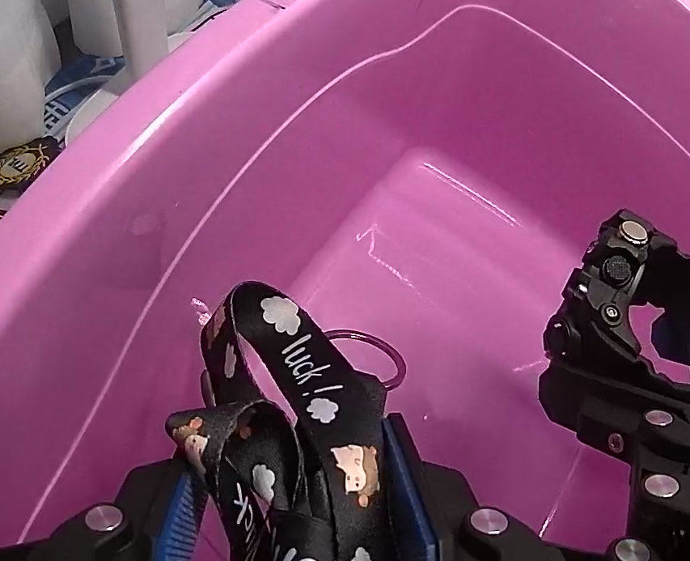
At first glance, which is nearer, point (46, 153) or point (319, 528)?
point (319, 528)

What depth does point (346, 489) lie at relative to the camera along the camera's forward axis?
9.7 centimetres

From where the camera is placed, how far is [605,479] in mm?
248

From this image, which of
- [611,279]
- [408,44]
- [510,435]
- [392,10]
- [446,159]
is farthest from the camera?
[446,159]

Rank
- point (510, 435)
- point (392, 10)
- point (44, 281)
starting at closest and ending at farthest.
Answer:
1. point (44, 281)
2. point (392, 10)
3. point (510, 435)

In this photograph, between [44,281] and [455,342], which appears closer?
[44,281]

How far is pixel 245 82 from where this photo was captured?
0.370 feet

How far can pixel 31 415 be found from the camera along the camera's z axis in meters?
0.090

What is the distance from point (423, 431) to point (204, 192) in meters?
0.190

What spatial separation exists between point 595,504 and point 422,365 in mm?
137

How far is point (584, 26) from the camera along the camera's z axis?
197 mm

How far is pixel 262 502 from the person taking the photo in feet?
0.321

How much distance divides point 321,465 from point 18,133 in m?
0.293

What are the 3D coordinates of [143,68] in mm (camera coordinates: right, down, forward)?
(-113, -124, 251)

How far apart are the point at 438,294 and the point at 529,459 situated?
0.113 meters

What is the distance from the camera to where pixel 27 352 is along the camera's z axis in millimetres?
80

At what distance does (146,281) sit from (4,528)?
77 mm

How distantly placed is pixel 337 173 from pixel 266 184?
6.8 cm

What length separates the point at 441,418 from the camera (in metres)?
0.265

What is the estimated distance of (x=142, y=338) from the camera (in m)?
0.132

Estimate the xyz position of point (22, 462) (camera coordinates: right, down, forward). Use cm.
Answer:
(-7.4, 4.2, 9.2)

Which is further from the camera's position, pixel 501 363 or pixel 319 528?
pixel 501 363

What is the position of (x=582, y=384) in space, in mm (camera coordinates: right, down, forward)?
(68, 28, 128)
